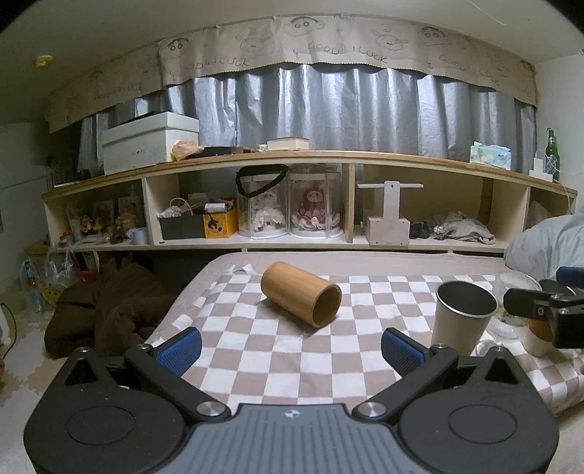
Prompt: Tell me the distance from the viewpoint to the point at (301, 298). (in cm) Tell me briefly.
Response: 39.6cm from the camera.

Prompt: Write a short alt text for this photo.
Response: Brown cylinder on a checkered tablecloth, with cluttered shelves behind

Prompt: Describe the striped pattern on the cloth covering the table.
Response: It's checkered, not striped.

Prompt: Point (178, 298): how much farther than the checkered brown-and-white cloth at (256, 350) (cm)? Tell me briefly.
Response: The gap is 26.2cm.

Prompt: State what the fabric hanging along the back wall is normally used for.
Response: Covering windows and blocking light

